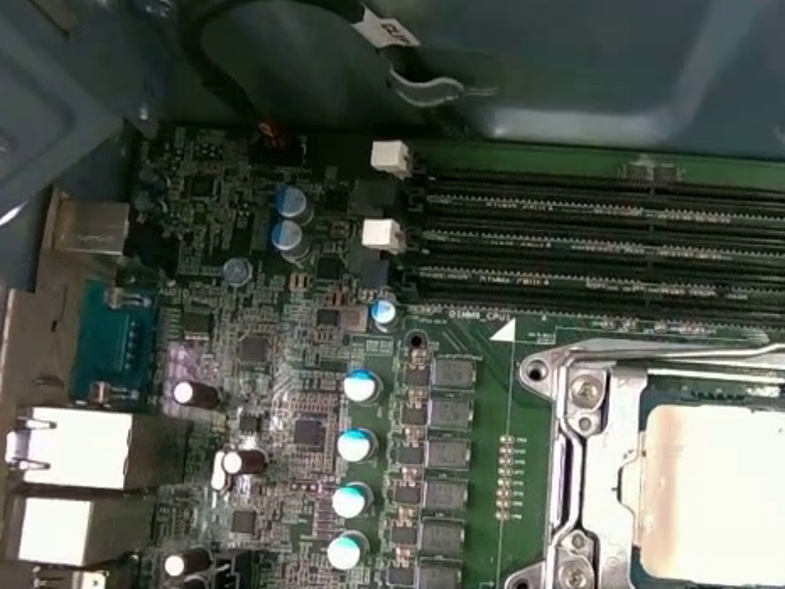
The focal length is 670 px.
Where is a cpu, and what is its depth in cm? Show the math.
Location: (718, 493)
Edges: (708, 584), (714, 406)
Apparent size = sqrt((714 - 708)^2 + (584 - 406)^2) = 178 px
Physical size: about 4.4 cm
Depth = focal length * physical size / apparent size = 670 * 4.4 / 178 = 16.6 cm
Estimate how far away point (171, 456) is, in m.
0.170
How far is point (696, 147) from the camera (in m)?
0.183
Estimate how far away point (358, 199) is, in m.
0.172
